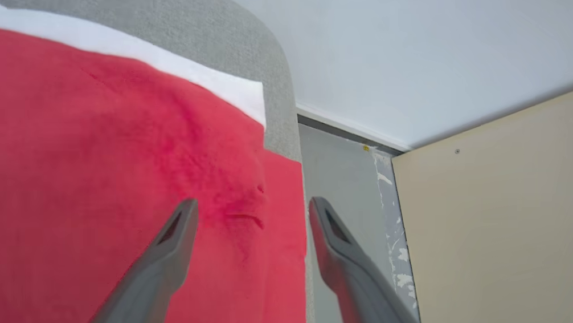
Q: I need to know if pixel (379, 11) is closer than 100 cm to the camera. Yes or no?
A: Yes
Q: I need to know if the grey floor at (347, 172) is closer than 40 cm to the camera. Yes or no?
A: No
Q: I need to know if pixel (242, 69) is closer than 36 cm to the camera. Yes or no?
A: Yes
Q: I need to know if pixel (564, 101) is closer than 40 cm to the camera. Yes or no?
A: No
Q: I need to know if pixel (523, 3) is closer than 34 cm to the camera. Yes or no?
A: No
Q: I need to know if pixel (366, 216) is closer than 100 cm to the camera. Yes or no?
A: Yes
